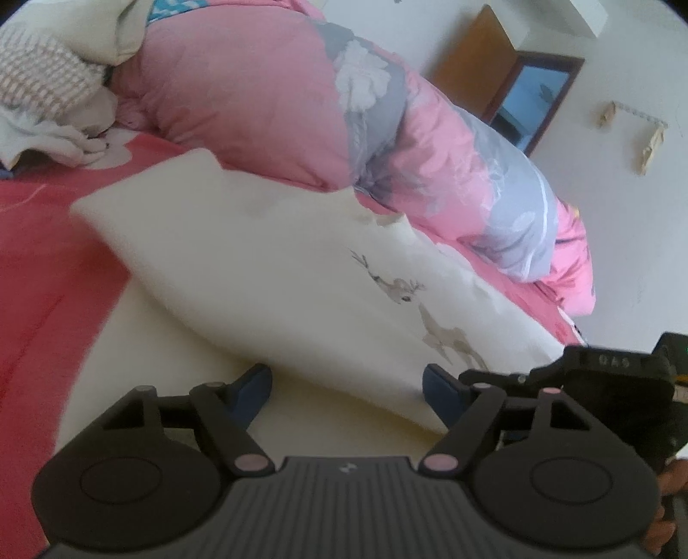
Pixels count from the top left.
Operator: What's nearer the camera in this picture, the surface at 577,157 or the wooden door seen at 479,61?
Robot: surface at 577,157
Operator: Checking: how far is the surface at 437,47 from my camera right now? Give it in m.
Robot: 1.982
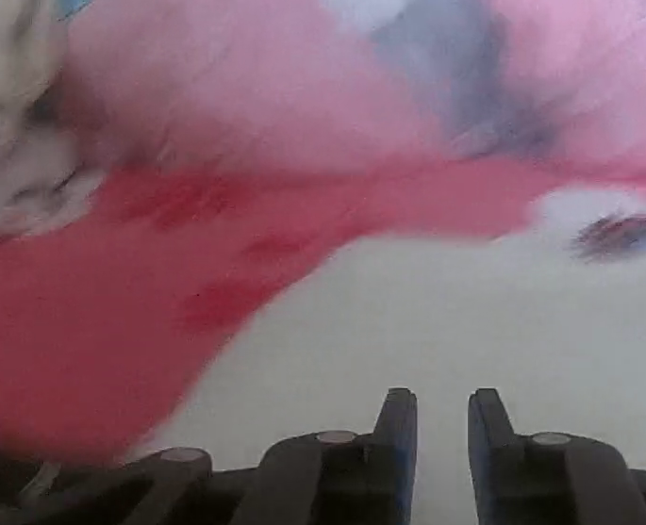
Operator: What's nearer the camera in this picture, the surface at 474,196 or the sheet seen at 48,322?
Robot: sheet seen at 48,322
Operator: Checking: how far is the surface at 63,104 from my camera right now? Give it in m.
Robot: 0.685
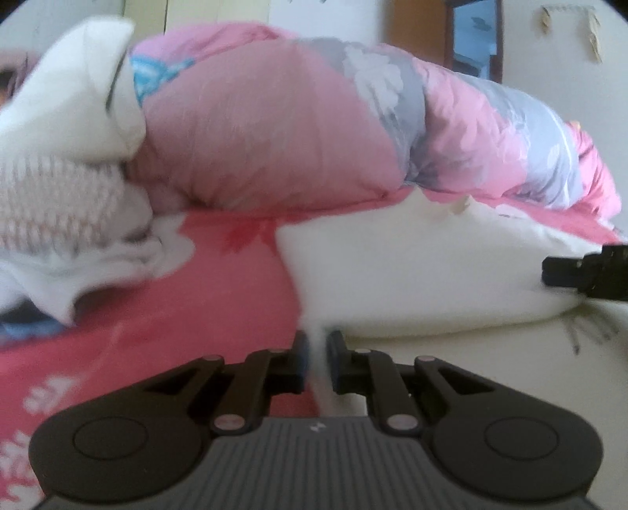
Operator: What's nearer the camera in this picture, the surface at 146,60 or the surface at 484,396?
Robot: surface at 484,396
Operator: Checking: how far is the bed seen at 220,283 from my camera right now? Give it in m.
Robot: 0.244
